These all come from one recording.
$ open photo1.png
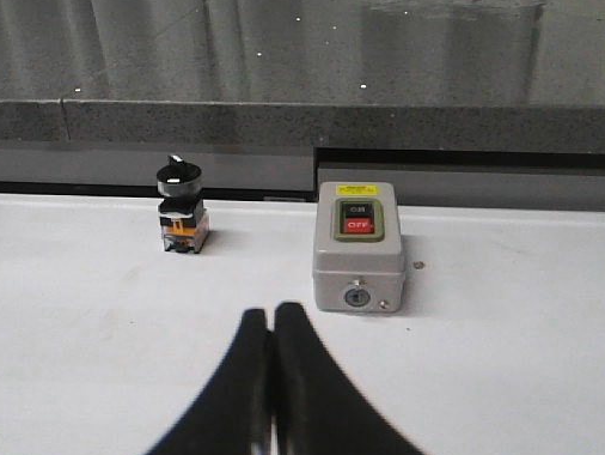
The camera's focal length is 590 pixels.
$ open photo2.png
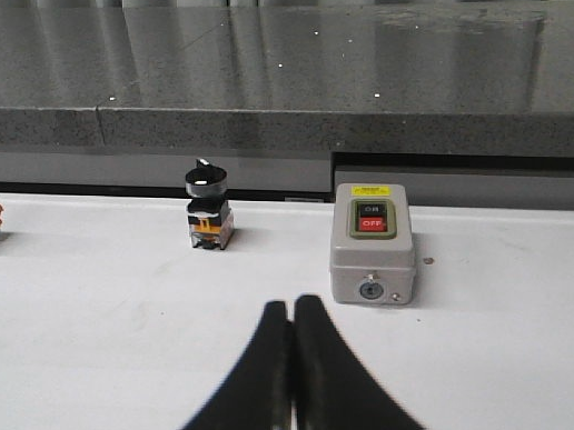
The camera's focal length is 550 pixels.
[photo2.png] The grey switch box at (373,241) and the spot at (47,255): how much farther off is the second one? 9.4 centimetres
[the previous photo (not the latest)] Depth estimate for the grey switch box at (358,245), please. 38.3 centimetres
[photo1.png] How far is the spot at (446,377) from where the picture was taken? 35.5 centimetres
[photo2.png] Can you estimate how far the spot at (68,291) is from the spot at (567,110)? 43.3 centimetres
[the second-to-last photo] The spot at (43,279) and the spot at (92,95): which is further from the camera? The spot at (92,95)
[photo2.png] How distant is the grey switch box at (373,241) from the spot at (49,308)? 24.3 centimetres
